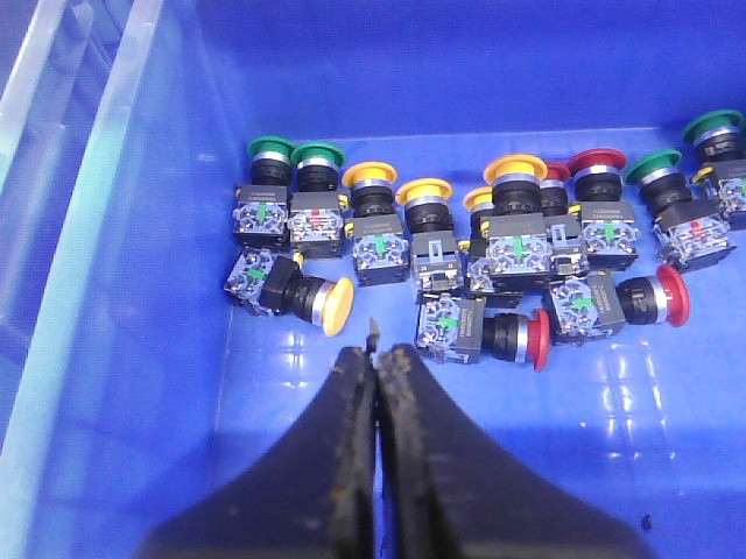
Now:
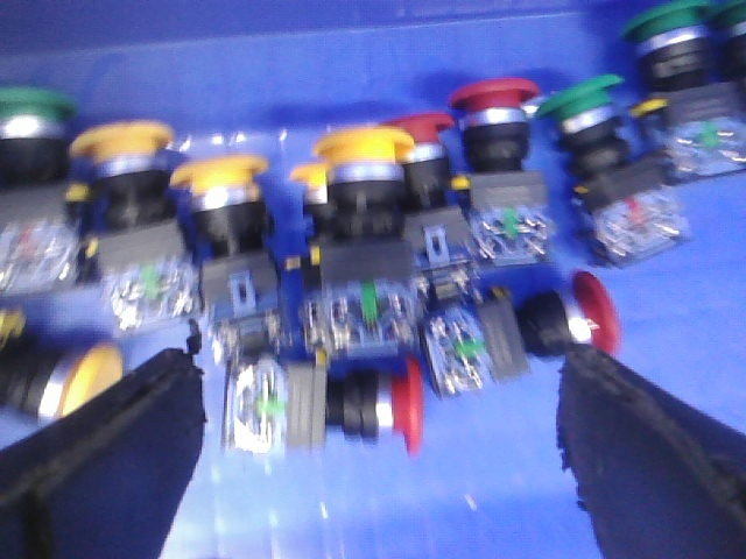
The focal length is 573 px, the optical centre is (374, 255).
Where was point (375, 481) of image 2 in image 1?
[514, 402]
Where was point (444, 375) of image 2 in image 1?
[564, 319]
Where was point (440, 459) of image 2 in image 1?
[562, 393]
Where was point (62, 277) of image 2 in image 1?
[332, 238]
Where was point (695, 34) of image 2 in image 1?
[731, 130]
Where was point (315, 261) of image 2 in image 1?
[484, 229]
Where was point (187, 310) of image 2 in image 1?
[399, 263]
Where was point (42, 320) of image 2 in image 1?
[308, 272]
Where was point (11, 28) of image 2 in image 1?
[319, 119]
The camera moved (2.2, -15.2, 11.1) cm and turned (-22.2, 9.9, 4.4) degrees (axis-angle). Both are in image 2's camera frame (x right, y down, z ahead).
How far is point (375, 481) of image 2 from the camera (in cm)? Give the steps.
Same point in image 1: (514, 402)
Lens distortion: small
Without the rotation = (514, 402) rotated by (22.2, -9.9, -4.4) degrees = (412, 168)
Shift in y = 168 - 481 = -313 px
Pixels from centre = 168 - 255 = -87 px
Depth = (focal length * move down - pixels from centre * move ahead) / shift = (573 * (-15.2) - (-87) * 11.1) / (-313) = (-8709.6 - (-965.7)) / (-313) = -7743.9 / (-313) = 24.7 cm
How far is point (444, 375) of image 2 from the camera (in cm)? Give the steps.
Same point in image 1: (564, 319)
Lens distortion: small
Without the rotation = (564, 319) rotated by (22.2, -9.9, -4.4) degrees = (459, 83)
Shift in y = 83 - 375 = -292 px
Pixels from centre = 83 - 255 = -172 px
Depth = (focal length * move down - pixels from centre * move ahead) / shift = (573 * (-15.2) - (-172) * 11.1) / (-292) = (-8709.6 - (-1909.2)) / (-292) = -6800.4 / (-292) = 23.3 cm
